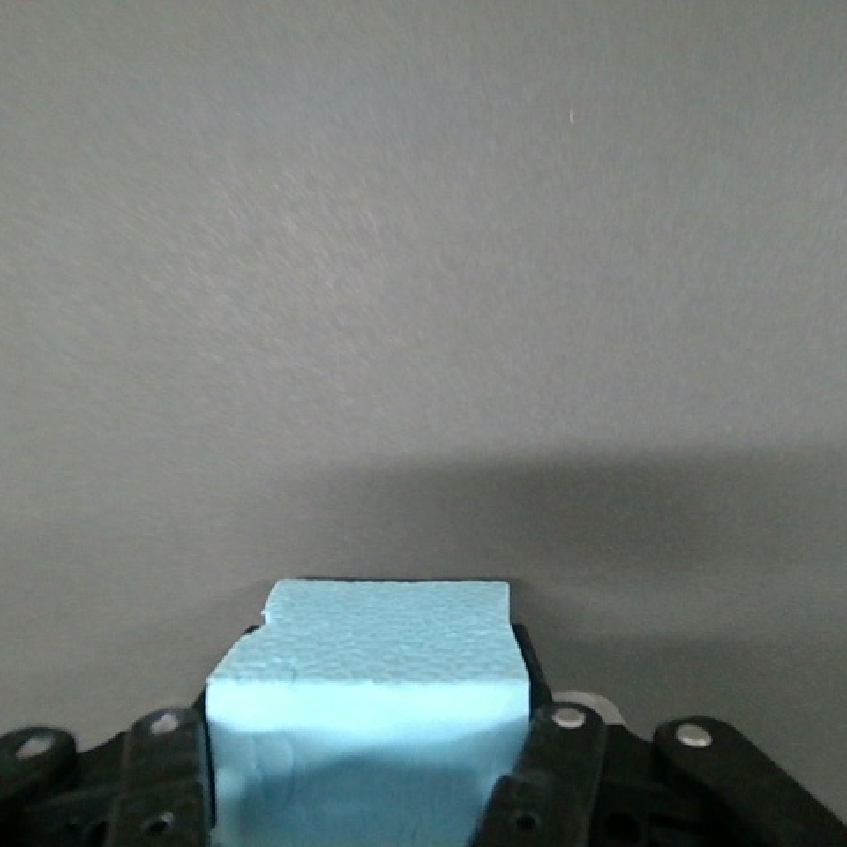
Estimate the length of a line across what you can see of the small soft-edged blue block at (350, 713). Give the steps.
Physical size ≈ 5.6 cm
Edges: (207, 713), (528, 713)
Size in the image = 528 − 207 = 321 px
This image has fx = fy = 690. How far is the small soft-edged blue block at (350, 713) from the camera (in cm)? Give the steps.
Depth = focal length × physical size ÷ size in the image = 690 × 5.6 ÷ 321 = 12.0 cm
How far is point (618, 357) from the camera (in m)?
0.172
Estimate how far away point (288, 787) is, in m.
0.118
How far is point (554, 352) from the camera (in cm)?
17.2
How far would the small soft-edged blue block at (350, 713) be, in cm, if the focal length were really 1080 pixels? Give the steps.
Depth = focal length × physical size ÷ size in the image = 1080 × 5.6 ÷ 321 = 18.8 cm
